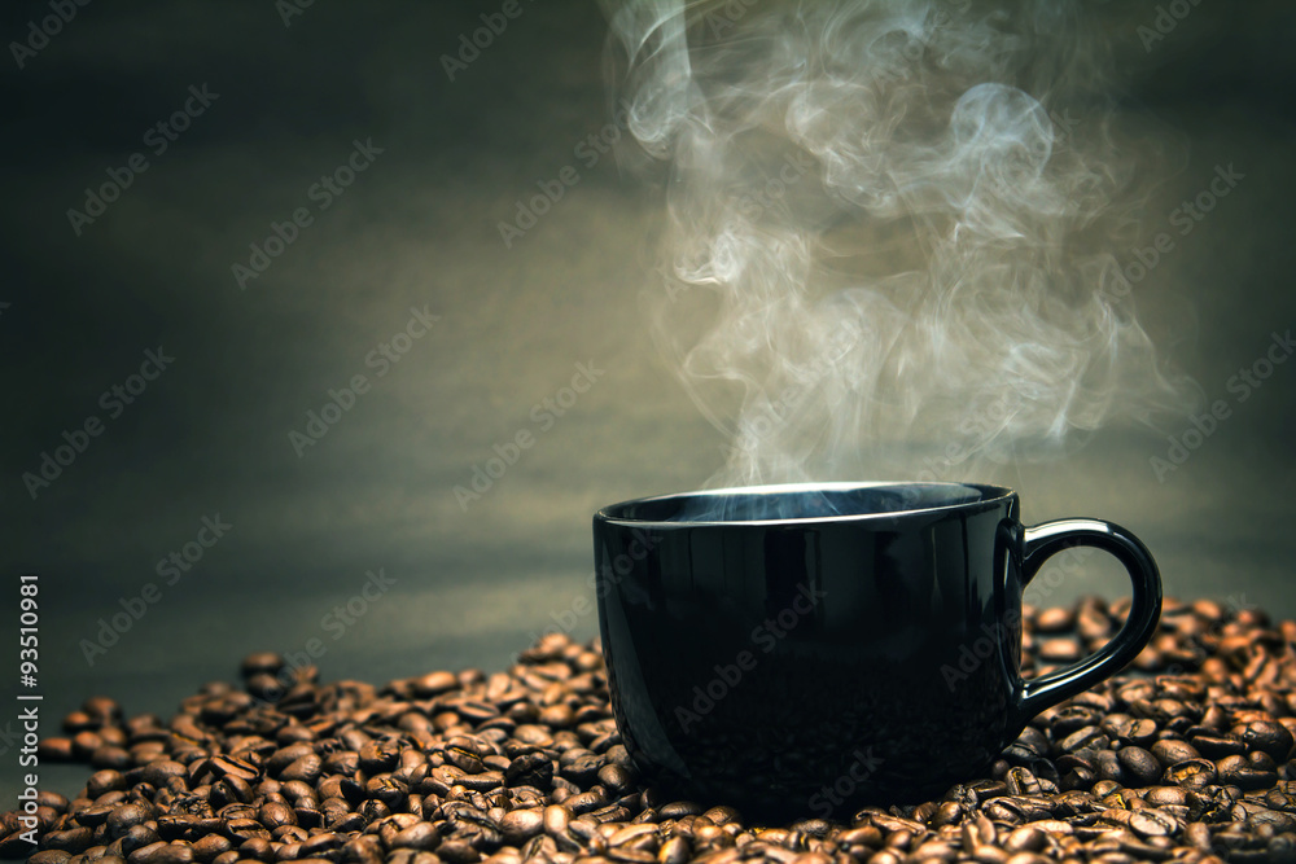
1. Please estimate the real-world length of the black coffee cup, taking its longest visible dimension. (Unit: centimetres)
Around 11.0 centimetres
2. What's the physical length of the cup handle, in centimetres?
Around 4.6 centimetres
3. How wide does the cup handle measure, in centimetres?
Around 2.9 centimetres
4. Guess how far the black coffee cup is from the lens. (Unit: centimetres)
Around 30.7 centimetres
